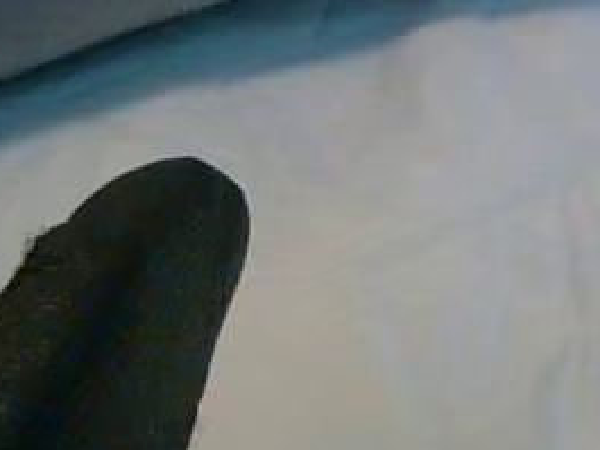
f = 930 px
The surface at (91, 206) vs the surface at (555, 1): is the first one farther from the camera?
no
The surface at (340, 87) vs the surface at (347, 448): is the first one farther from the camera?
yes
The surface at (506, 390) vs the surface at (96, 19): is the first one farther from the camera?
no
